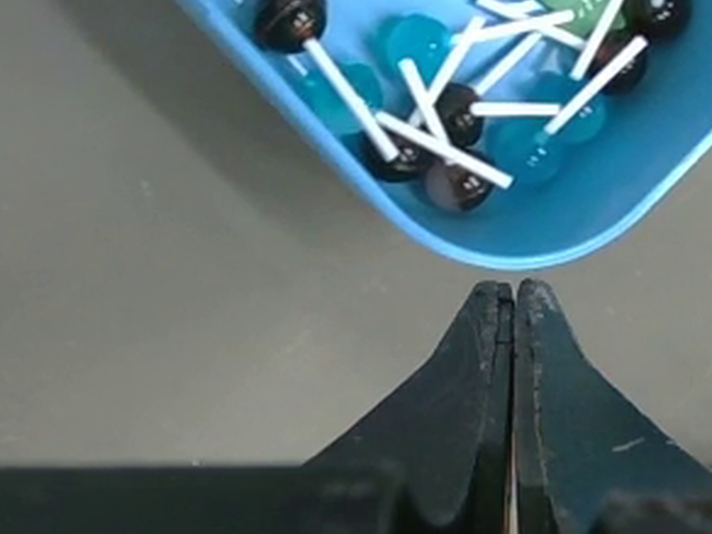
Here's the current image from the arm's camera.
1. Hey, which is nearer the camera, the surface at (515, 471) or the surface at (115, 154)?
a: the surface at (515, 471)
b: the surface at (115, 154)
a
2. Hey, which is nearer the camera, the surface at (35, 59) or the surface at (705, 301)?
a: the surface at (705, 301)
b: the surface at (35, 59)
b
3. how far is the surface at (115, 154) from the surface at (515, 471) in real life
a: 24.0 in
b: 50.4 in
c: 11.5 in
d: 5.5 in
d
4. what's the real distance the surface at (252, 201) to the surface at (35, 59)
a: 2.0 in
b: 4.2 in
a
